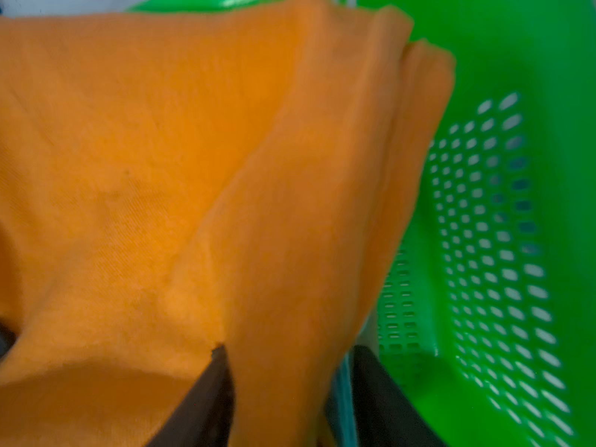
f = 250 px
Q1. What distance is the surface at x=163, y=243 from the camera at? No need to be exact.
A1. 10 centimetres.

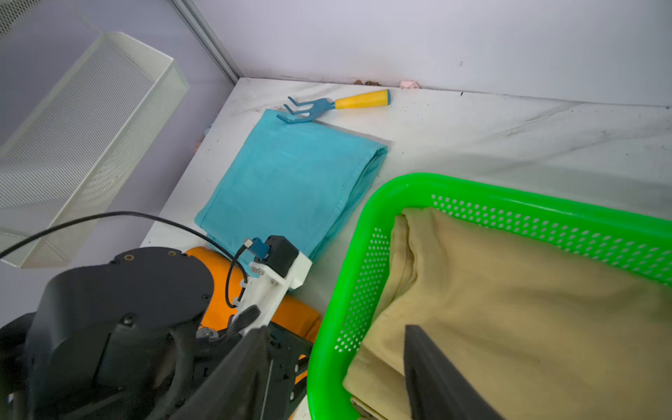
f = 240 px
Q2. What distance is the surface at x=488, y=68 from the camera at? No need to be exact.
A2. 36 centimetres.

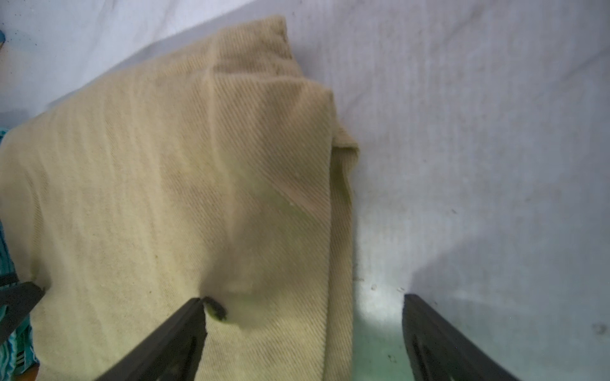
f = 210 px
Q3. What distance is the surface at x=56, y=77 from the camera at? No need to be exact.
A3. 19 centimetres.

